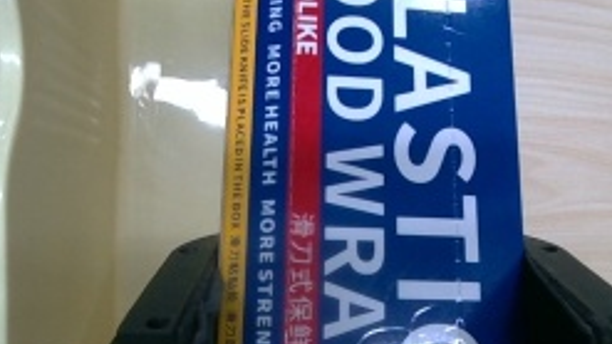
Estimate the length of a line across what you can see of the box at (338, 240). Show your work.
True span ≈ 5.2 cm
Edges: (221, 240), (521, 240)
Apparent span = 521 - 221 = 300 px
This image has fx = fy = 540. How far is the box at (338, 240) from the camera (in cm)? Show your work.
Depth = focal length × true span / apparent span = 540 × 5.2 / 300 = 9.4 cm
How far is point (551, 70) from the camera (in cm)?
37.0
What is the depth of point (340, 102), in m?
0.097
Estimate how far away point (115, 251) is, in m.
0.326
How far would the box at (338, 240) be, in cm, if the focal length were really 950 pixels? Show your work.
Depth = focal length × true span / apparent span = 950 × 5.2 / 300 = 16.5 cm
